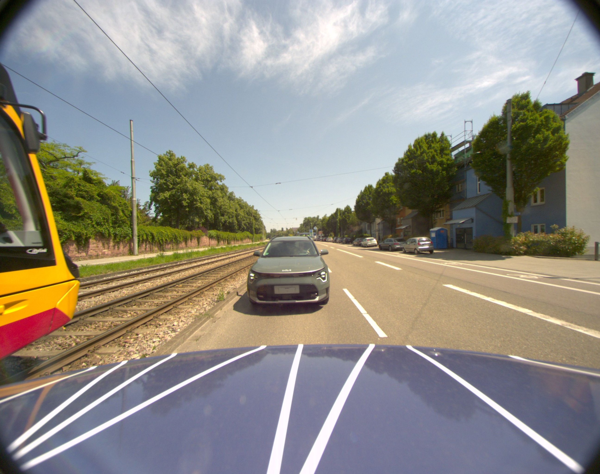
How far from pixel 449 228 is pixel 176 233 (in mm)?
32994

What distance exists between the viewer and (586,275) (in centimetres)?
850

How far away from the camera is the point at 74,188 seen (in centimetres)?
1445

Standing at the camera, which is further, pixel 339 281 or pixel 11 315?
pixel 339 281

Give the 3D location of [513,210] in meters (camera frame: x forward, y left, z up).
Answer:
(17.96, -18.08, 2.44)

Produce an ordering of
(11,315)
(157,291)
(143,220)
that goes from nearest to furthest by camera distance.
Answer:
1. (11,315)
2. (157,291)
3. (143,220)

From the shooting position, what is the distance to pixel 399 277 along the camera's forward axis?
8.13 m

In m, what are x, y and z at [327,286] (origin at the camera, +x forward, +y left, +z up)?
(4.34, -0.54, -0.97)

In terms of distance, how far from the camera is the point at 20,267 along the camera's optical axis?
218 cm

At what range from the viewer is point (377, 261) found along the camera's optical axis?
13.0 m

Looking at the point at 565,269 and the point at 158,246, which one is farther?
the point at 158,246

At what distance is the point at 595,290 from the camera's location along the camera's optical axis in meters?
6.31

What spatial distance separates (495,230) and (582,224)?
4.74 m

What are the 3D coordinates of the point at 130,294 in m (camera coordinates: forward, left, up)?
(6.97, 5.64, -1.82)

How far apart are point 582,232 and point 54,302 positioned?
82.4 ft

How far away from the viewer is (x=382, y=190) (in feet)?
116

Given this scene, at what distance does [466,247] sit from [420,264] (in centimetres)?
1186

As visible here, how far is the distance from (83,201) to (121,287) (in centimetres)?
1165

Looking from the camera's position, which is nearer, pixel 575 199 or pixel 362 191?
pixel 575 199

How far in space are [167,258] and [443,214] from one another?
3076 cm

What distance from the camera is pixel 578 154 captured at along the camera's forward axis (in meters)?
14.3

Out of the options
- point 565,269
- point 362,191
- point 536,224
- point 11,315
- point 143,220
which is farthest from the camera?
point 362,191

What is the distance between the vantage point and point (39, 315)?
7.69ft
